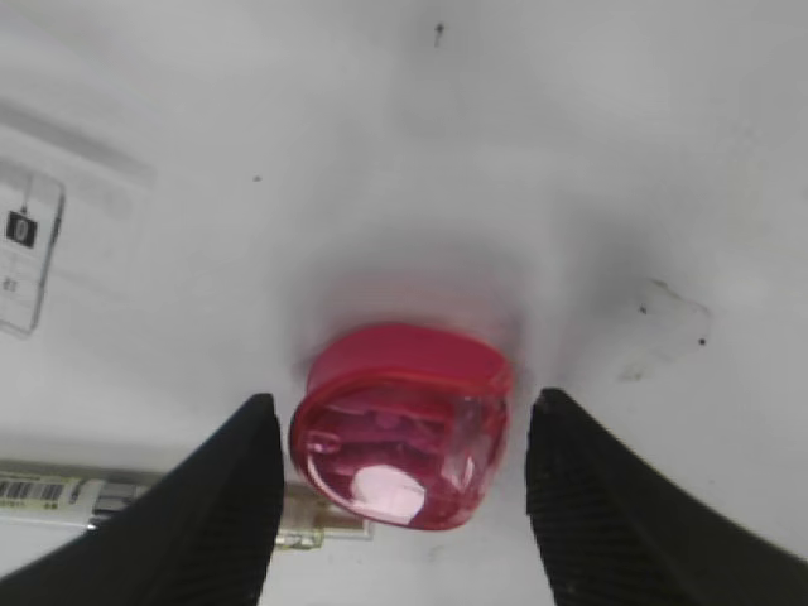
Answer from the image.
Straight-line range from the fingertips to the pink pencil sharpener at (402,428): 0.2 in.
